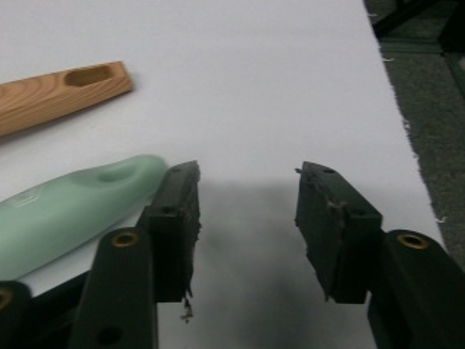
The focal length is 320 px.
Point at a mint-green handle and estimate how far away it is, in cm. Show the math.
Location: (28, 229)
Endpoints: (13, 196), (46, 262)
Apparent span = sqrt((46 - 13)^2 + (262 - 196)^2) = 74 px
True span ≈ 2.7 cm
Depth = focal length * true span / apparent span = 320 * 2.7 / 74 = 11.7 cm
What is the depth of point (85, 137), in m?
0.147
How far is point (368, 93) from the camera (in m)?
0.164
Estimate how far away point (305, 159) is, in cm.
14.3
